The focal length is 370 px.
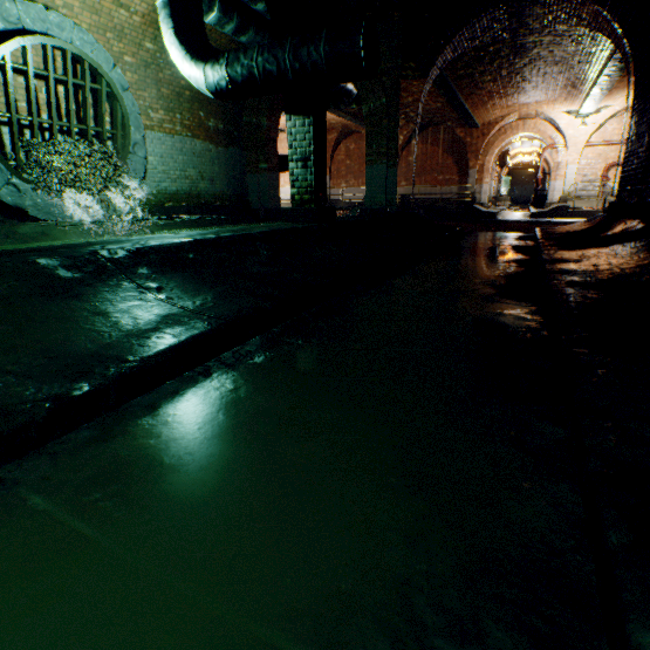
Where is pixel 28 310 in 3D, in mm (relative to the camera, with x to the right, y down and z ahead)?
(-1562, -75, 2014)

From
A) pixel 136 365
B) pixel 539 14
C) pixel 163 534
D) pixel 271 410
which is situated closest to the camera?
pixel 163 534

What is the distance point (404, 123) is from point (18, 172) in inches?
766

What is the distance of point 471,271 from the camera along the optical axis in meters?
4.34

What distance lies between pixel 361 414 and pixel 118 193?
829 centimetres

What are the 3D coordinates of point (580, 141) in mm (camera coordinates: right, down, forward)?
(13160, -9477, 18841)

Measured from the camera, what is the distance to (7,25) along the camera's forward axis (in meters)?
5.75

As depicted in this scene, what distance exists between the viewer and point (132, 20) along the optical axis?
722 centimetres

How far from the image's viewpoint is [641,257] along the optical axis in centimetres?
356

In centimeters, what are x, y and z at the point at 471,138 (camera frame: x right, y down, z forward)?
(829, -1055, 2085)

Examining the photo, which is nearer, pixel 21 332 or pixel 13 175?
pixel 21 332

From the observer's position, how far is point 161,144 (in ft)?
28.9

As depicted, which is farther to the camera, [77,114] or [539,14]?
[539,14]

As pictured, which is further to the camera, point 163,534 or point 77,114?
point 77,114

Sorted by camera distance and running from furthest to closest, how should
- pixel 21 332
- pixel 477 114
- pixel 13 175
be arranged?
pixel 477 114
pixel 13 175
pixel 21 332

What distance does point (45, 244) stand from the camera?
6222 millimetres

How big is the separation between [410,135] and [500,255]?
67.0 feet

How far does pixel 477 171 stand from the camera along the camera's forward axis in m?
21.8

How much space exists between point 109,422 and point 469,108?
19289mm

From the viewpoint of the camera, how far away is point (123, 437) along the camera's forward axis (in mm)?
1380

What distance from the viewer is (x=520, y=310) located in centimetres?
278

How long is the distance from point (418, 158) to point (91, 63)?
65.8ft

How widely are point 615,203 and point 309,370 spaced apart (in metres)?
8.49
